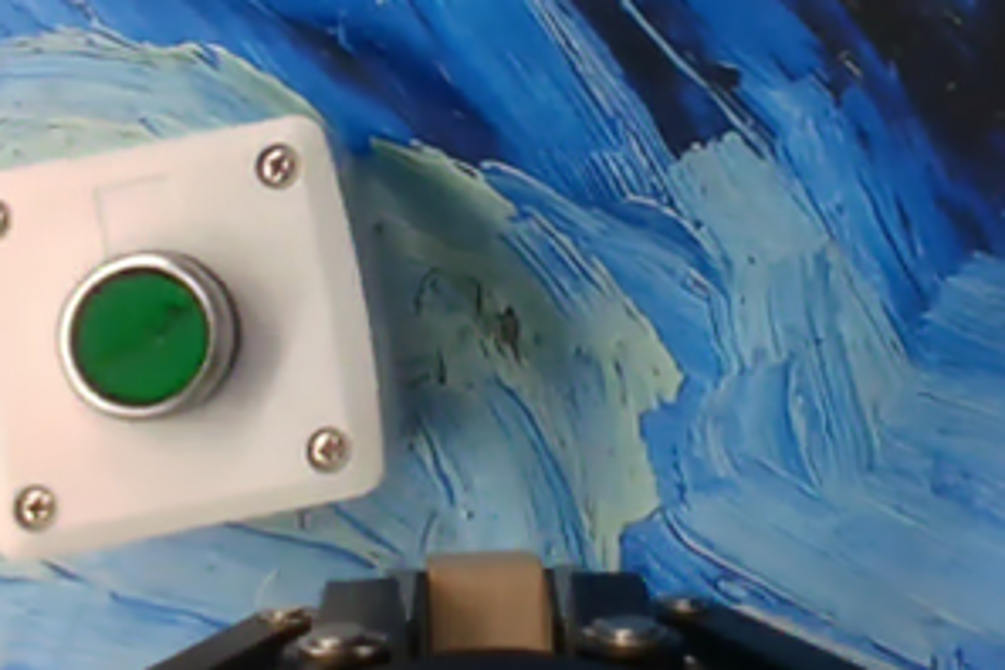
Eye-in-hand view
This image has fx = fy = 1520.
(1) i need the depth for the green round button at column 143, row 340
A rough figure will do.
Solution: approximately 0.25 m
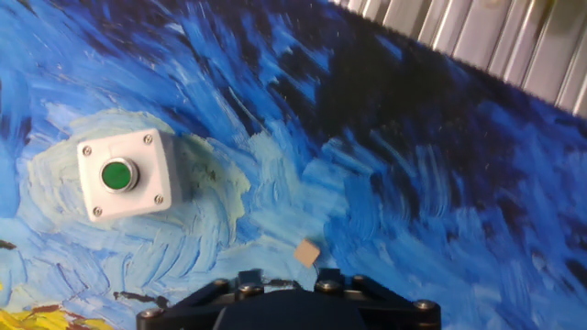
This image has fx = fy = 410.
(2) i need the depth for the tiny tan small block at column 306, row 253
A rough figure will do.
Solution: approximately 0.39 m
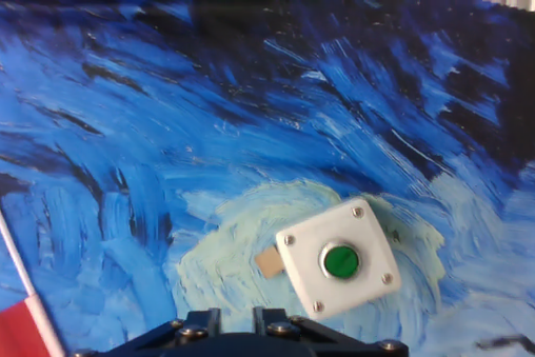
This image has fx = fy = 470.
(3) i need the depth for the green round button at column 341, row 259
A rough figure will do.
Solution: approximately 0.31 m
